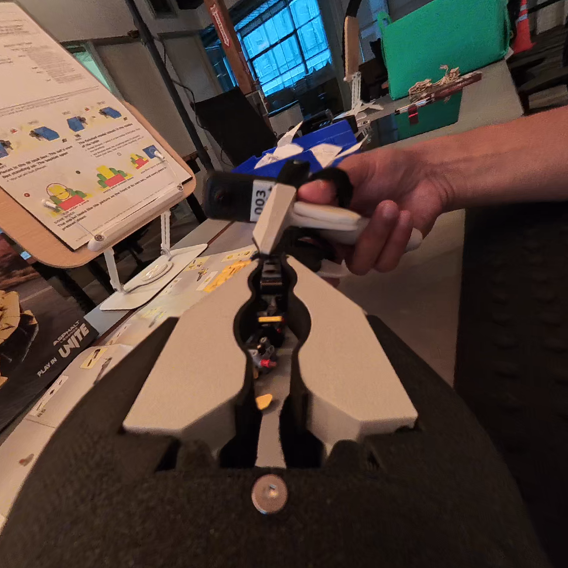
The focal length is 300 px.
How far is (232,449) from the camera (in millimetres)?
219

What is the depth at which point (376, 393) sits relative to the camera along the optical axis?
2.80 inches

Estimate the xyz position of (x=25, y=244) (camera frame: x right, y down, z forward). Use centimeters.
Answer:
(-36.5, -5.5, 41.0)

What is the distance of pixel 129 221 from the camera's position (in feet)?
1.61

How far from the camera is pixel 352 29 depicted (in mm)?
1373

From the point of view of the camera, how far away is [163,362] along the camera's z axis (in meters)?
0.08

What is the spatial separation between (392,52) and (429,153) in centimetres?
130.8

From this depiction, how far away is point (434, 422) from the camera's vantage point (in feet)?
0.21

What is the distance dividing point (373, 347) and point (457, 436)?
0.092 feet

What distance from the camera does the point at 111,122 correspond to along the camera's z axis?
55.5 cm

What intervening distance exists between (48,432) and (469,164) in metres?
0.49

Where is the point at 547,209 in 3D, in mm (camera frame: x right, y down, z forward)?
(238, -67, 276)

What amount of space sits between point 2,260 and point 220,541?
0.52 meters

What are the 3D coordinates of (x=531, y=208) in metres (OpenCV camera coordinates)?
(0.231, -0.070, 0.284)

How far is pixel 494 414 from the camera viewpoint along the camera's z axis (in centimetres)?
15.7

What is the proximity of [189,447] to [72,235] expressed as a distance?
0.50 m

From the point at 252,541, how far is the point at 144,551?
1.6 cm

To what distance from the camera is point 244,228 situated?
2.145ft
